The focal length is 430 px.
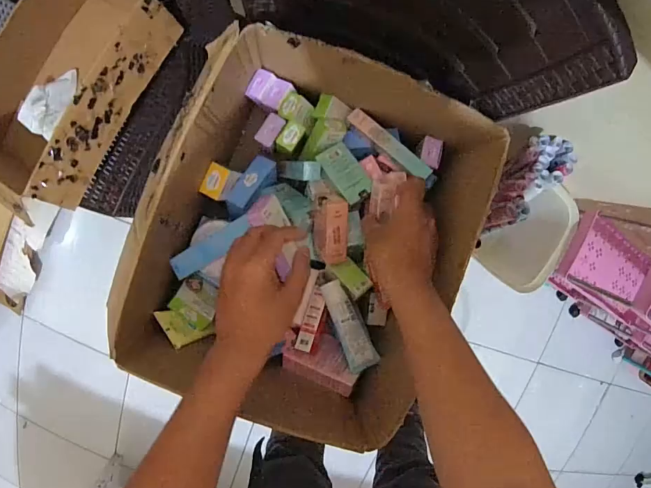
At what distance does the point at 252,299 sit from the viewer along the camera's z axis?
0.40 m

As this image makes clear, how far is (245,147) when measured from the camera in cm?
67.2

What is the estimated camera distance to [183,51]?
2.066 ft

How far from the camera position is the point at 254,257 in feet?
1.33

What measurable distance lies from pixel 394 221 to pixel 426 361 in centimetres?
17.9

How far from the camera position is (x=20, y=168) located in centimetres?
58.2

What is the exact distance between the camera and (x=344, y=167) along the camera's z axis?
0.56 metres

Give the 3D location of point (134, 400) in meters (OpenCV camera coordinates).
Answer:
(-0.604, 0.489, 1.191)

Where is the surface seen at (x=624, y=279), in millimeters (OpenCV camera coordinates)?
(767, 90, 905)

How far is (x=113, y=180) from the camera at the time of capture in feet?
2.10

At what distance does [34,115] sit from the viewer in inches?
22.21

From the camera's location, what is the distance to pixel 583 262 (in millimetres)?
879

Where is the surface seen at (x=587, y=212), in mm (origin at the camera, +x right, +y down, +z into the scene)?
(611, -76, 868)
